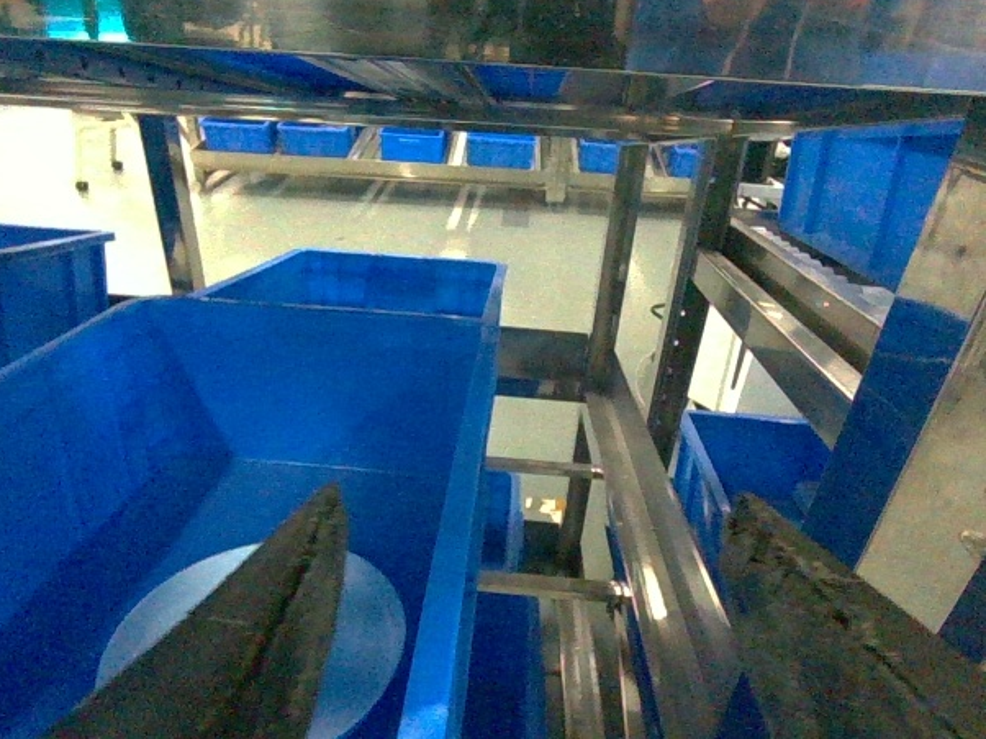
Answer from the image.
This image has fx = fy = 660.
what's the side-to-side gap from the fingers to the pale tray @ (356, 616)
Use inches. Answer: It's 3.7 in left.
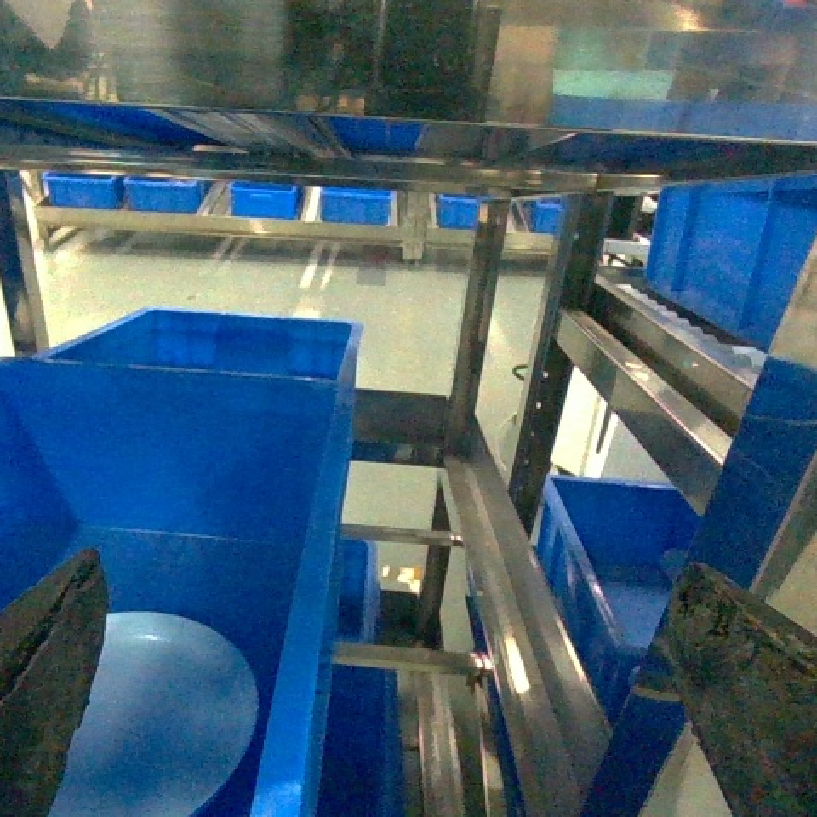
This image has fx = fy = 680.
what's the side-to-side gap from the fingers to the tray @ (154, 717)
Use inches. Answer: It's 4.9 in left.
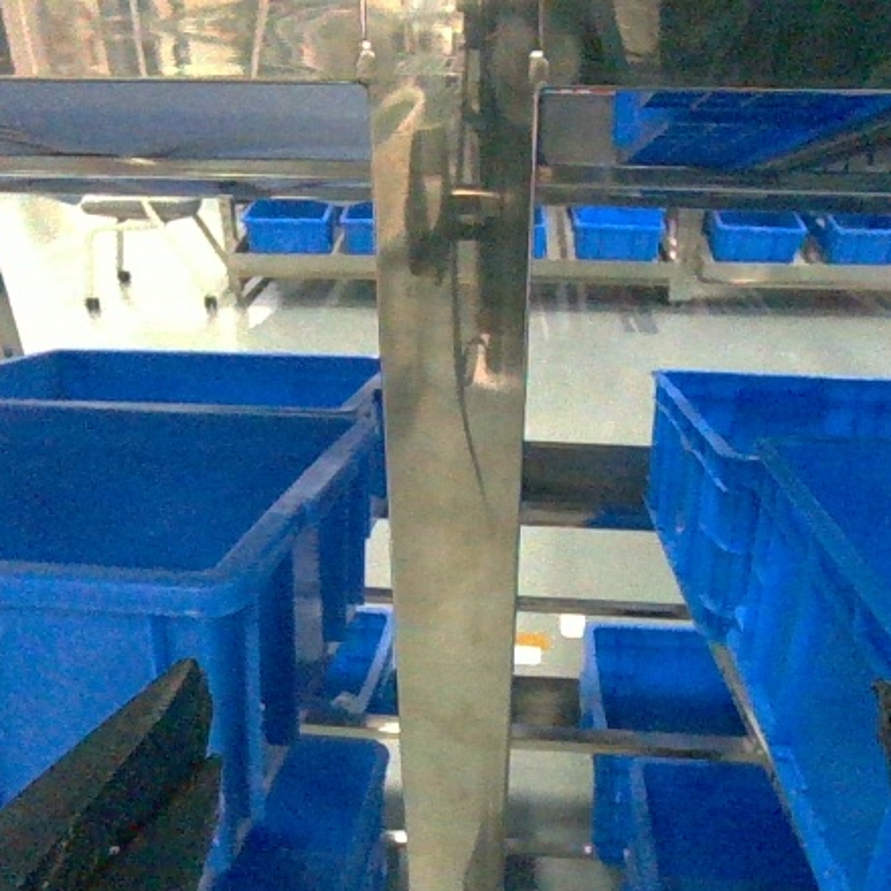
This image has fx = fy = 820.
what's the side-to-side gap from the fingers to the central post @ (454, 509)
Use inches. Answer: It's 0.6 in left.
